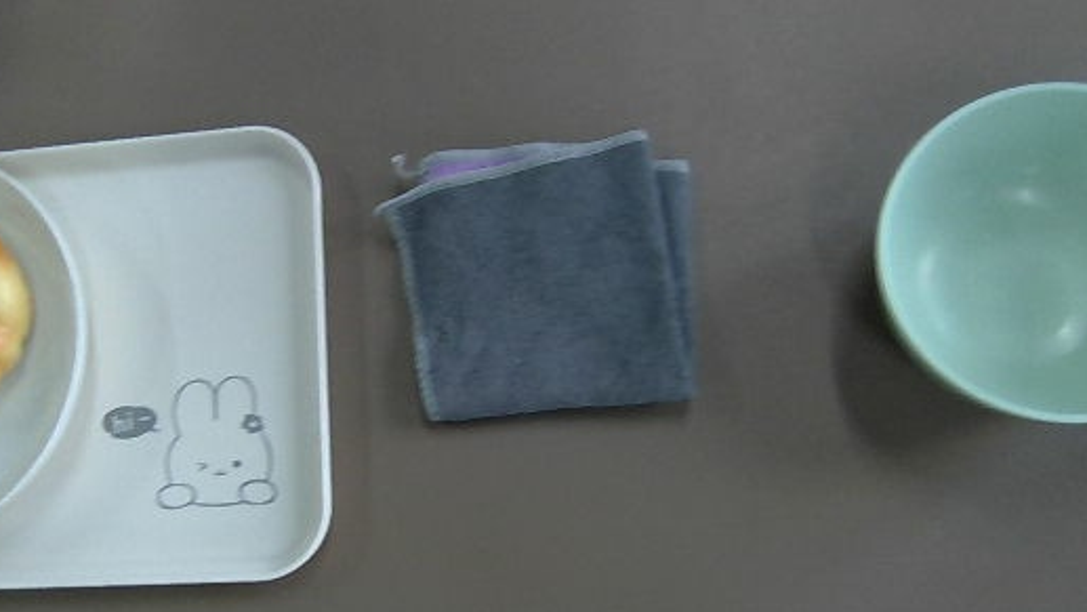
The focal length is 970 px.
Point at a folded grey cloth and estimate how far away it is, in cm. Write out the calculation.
Position in the image: (543, 276)
Opposite edges: (404, 289), (689, 264)
Size in the image = sqrt((689 - 404)^2 + (289 - 264)^2) = 286 px
True size ≈ 13.1 cm
Depth = focal length * true size / size in the image = 970 * 13.1 / 286 = 44.4 cm
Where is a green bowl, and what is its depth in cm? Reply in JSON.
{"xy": [1020, 247], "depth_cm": 41.2}
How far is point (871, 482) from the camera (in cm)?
42.1
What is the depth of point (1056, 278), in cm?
41.0
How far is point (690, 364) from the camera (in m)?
0.434
